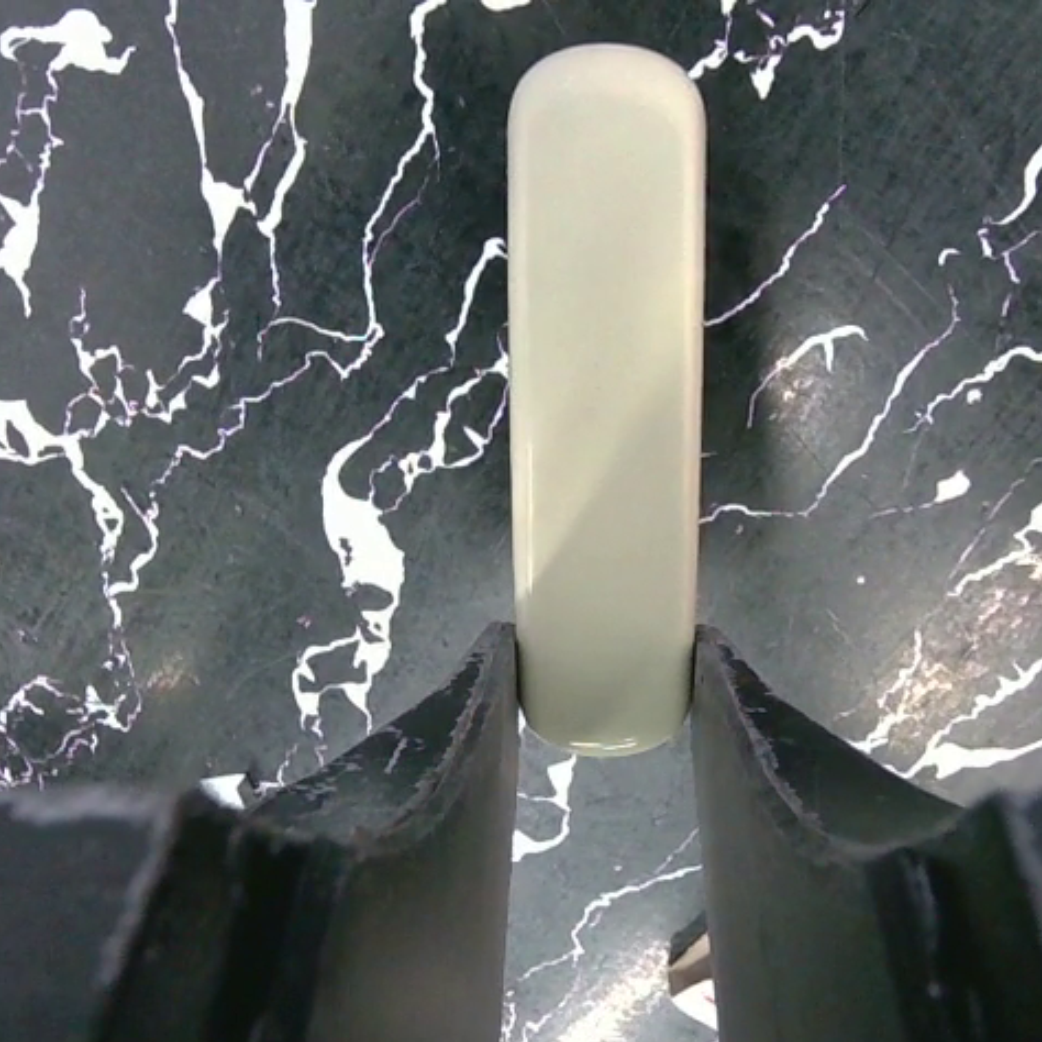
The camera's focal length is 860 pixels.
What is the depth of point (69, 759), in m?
0.209
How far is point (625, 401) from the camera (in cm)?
11.5
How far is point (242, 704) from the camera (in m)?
0.200
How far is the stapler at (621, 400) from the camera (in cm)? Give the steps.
Real size: about 2.5 cm
Edges: (511, 400), (702, 400)
Apparent size = 702 - 511 = 191 px
Distance = focal length * real size / apparent size = 860 * 2.5 / 191 = 11.3 cm
